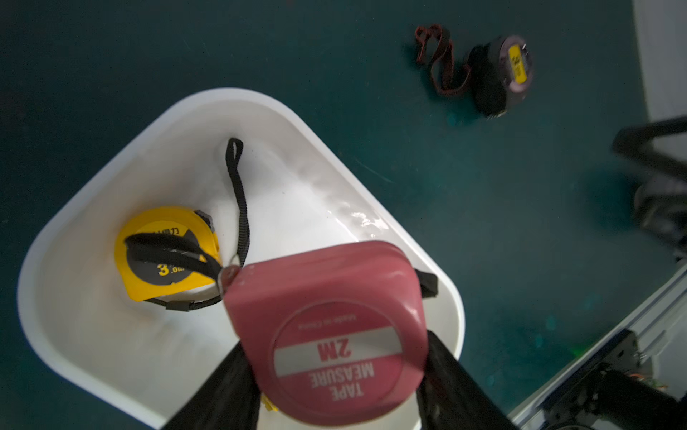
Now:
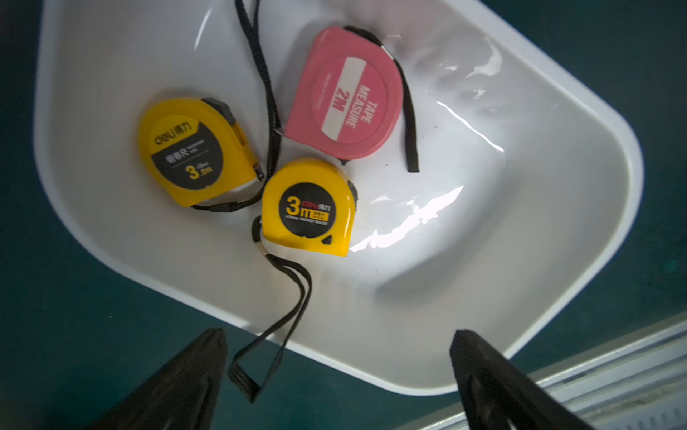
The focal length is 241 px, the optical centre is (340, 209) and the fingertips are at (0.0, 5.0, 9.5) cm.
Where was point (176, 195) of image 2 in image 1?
[132, 287]
